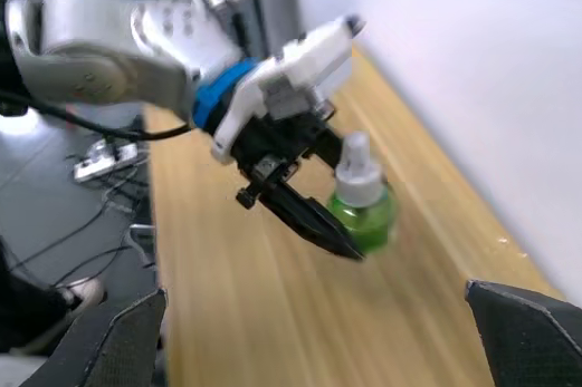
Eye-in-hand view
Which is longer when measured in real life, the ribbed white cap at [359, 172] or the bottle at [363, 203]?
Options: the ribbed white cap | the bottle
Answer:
the bottle
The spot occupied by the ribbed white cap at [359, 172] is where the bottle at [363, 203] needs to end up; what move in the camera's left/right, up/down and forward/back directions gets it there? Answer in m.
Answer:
0.006 m left; 0.018 m up; 0.015 m back
